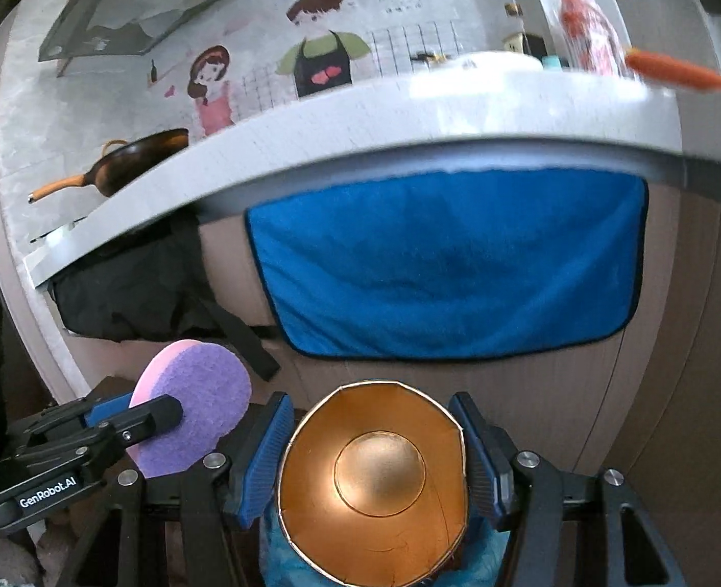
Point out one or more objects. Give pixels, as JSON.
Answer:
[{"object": "wooden handle", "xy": [58, 185]}]

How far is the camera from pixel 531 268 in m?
0.221

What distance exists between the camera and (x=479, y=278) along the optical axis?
0.780 feet

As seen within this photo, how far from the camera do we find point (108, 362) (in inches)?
22.14

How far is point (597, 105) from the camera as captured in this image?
143 millimetres

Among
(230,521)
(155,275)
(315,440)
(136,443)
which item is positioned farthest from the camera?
(155,275)

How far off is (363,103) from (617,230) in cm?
21.6

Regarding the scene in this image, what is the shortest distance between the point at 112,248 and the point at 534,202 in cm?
54.1

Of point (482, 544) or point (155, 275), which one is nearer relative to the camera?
point (482, 544)

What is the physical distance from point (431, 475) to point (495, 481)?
0.106 ft

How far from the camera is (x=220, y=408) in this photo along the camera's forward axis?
177mm

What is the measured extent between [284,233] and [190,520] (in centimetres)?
24.8

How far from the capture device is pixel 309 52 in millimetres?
664

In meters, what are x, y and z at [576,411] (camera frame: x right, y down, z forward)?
(0.243, 0.129, 0.276)

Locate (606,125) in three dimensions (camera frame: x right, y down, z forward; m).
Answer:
(0.171, -0.124, 0.147)

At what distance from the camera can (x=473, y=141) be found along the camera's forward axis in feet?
0.701

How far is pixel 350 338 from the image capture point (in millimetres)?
299

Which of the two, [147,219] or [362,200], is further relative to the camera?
[147,219]
